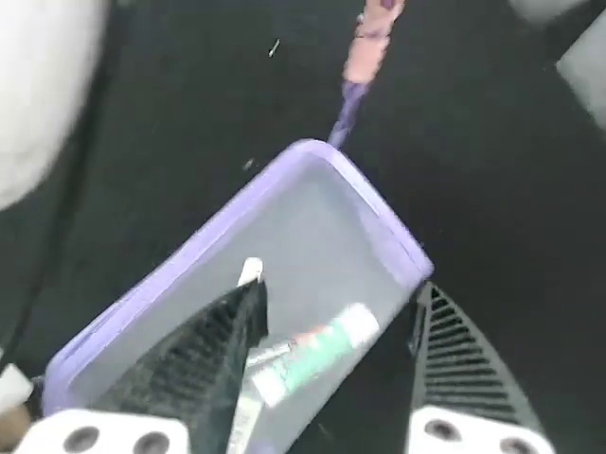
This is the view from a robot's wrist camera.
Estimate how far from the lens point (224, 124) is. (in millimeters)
341 mm
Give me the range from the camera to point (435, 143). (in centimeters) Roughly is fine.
37 cm
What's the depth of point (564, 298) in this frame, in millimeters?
338 mm
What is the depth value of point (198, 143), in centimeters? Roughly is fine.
33 cm
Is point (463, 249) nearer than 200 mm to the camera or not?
No
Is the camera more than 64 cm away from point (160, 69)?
No
